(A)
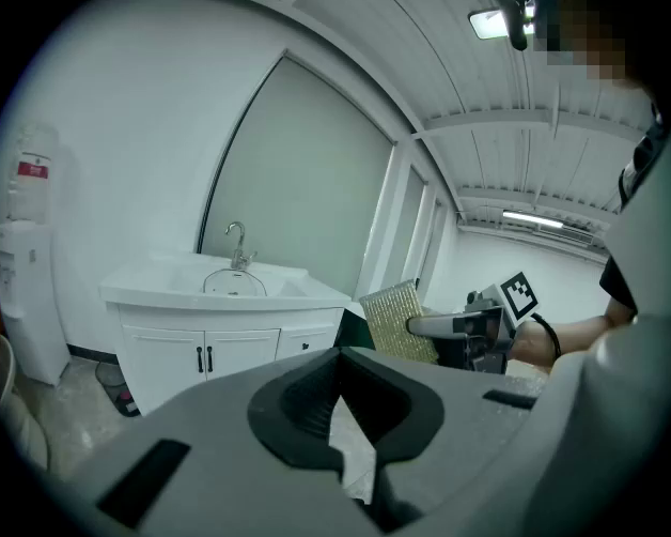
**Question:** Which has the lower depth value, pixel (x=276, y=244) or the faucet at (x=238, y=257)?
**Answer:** The nearer one is the faucet at (x=238, y=257).

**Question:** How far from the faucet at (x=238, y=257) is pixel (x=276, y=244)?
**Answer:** I get 380 millimetres.

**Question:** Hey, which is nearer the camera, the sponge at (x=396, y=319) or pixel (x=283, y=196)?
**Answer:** The closer one is the sponge at (x=396, y=319).

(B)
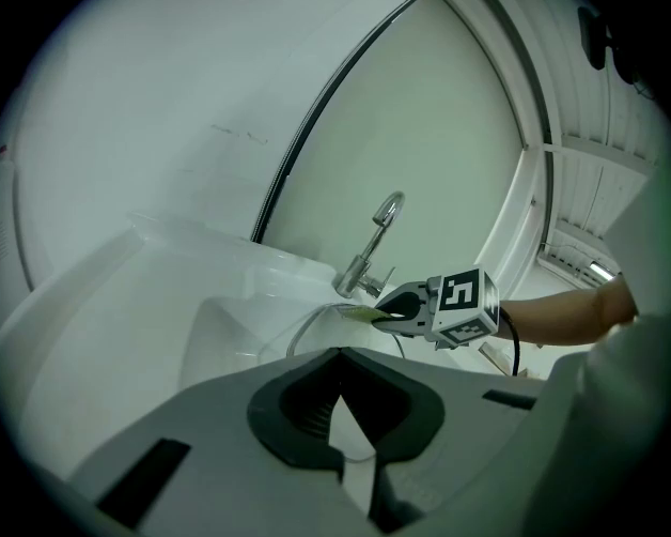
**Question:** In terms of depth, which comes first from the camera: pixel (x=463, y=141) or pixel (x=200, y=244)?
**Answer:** Pixel (x=200, y=244) is closer.

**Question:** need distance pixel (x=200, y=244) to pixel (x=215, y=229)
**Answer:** Straight line: 44 millimetres.

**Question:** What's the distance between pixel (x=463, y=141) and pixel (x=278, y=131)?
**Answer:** 923 millimetres or so.

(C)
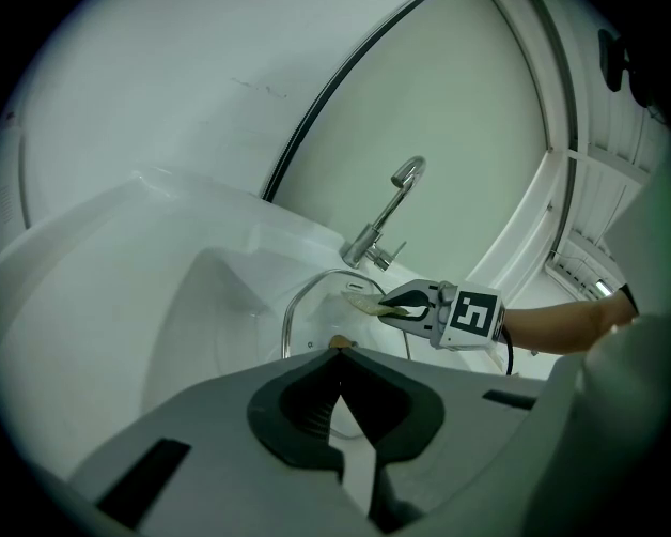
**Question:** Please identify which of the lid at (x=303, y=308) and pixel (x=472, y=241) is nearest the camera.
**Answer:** The lid at (x=303, y=308) is nearer the lens.

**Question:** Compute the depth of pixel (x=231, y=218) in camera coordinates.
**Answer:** Estimated at 272 millimetres.

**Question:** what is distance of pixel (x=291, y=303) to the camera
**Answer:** I'd say 235 millimetres.

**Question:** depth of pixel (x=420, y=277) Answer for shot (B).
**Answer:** I'd estimate 875 millimetres.

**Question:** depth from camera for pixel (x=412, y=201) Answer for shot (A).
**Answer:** I'd say 2290 millimetres.

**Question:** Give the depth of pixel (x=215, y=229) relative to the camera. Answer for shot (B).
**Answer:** I'd say 287 millimetres.

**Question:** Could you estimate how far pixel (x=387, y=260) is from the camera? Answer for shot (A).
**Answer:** That's 1871 millimetres.

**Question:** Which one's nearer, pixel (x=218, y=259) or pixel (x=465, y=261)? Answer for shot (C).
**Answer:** pixel (x=218, y=259)

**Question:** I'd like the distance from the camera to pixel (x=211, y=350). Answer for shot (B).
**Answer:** Estimated at 188 millimetres.

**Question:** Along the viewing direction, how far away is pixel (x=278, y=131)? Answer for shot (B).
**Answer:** Roughly 246 millimetres from the viewpoint.

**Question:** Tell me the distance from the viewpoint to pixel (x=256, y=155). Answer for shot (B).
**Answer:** The depth is 255 millimetres.

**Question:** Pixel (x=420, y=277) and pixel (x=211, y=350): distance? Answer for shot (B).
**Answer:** Roughly 966 millimetres in a straight line.

